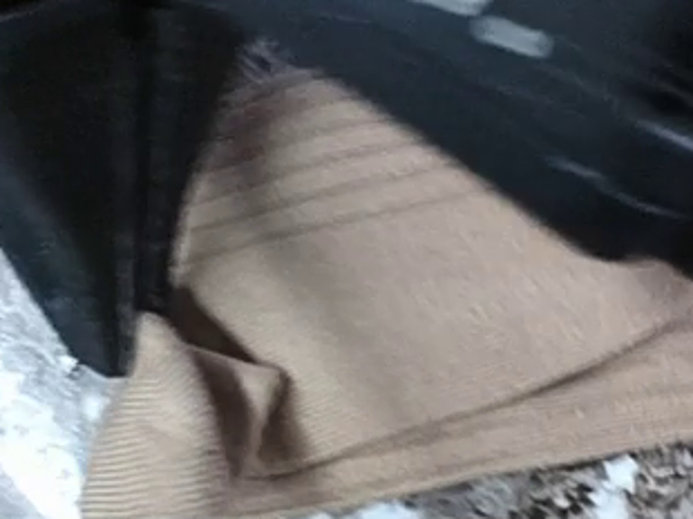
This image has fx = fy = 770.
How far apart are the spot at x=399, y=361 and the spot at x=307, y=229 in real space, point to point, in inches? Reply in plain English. Somewhere around 1.3 inches.
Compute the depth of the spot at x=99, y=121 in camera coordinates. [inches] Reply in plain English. Looks like 3.9 inches.
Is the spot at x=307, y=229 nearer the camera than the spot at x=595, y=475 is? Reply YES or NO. NO.
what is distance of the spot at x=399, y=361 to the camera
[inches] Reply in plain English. It's 5.7 inches away.
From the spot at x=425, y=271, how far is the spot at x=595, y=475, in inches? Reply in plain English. Looks like 2.1 inches.
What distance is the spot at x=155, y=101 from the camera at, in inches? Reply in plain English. Close to 4.2 inches.
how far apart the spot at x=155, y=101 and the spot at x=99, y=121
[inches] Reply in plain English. I get 0.4 inches.
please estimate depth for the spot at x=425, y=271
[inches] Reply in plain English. The camera is 6.0 inches from the spot at x=425, y=271.
